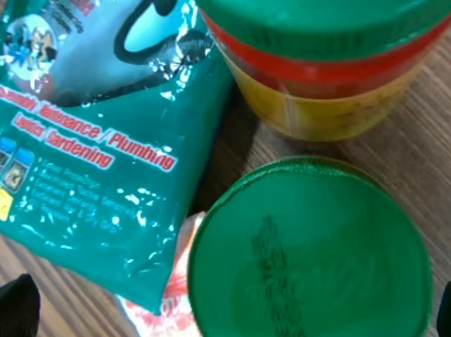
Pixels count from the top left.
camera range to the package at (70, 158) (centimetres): 18
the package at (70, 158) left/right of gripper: left
